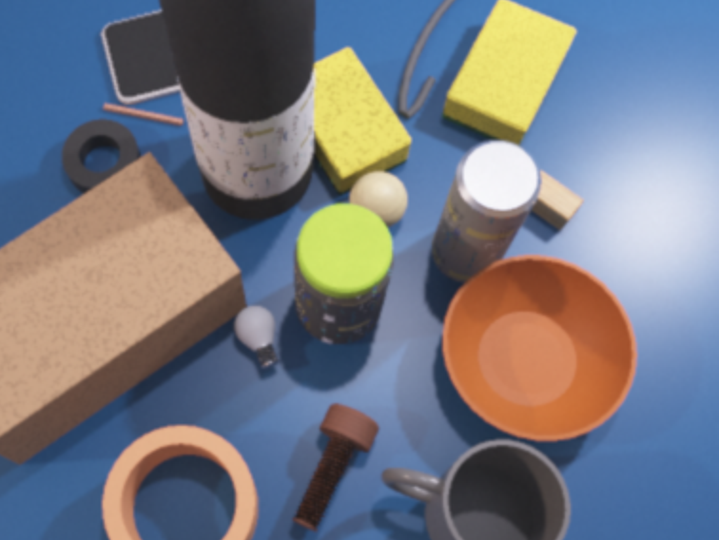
(1) Say whether the surface at [497, 101] sits closer to the lens than the jar at [341, 272] does. (Y/N)
Solution: N
(2) At what distance from the camera does the sponge at [352, 124] appear? [centimeters] Leave out the unit.
Solution: 72.2
(3) What distance separates the box at [77, 310] from the camera? [centimeters] Leave out the unit.
Solution: 61.5
(4) Which of the surface at [291, 80] or the surface at [487, 377] is the shorter distance from the camera?
Solution: surface at [291, 80]
(5) I need to know: is the surface at [149, 113] nearer the camera than the surface at [78, 206] is? (Y/N)
Solution: N
(6) Find the depth of the surface at [90, 111]. [centimeters] Leave out the unit.
Solution: 75.5
